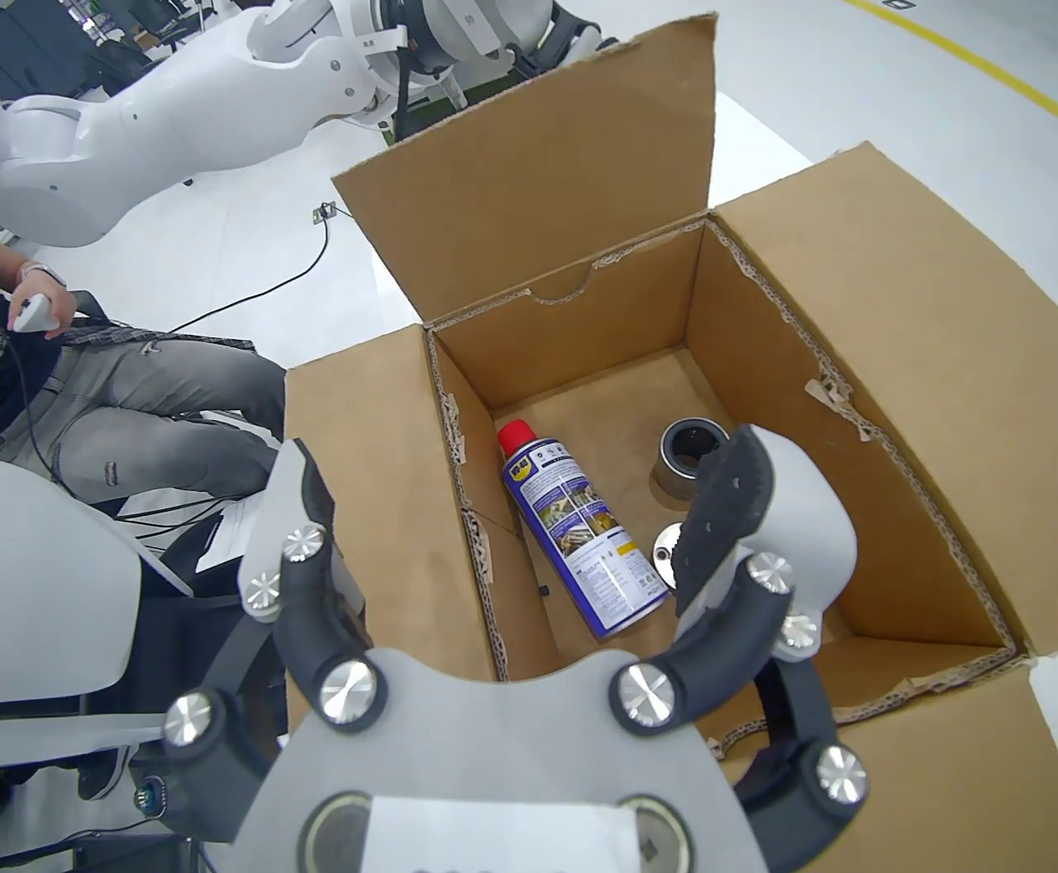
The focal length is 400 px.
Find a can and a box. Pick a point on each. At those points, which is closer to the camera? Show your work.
Can: at (572, 539), depth ≈ 30.3 cm
Box: at (867, 330), depth ≈ 21.0 cm
Comparison: 21.0 < 30.3
Closer to the camera: box
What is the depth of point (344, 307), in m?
1.46
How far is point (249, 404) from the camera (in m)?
0.83
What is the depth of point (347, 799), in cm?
4.8
